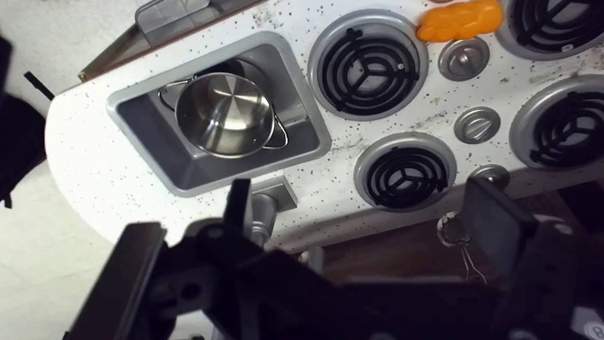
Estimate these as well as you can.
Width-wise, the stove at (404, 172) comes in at thirteen centimetres.
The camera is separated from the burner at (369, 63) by forty-four centimetres.
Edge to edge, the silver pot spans thirteen centimetres.
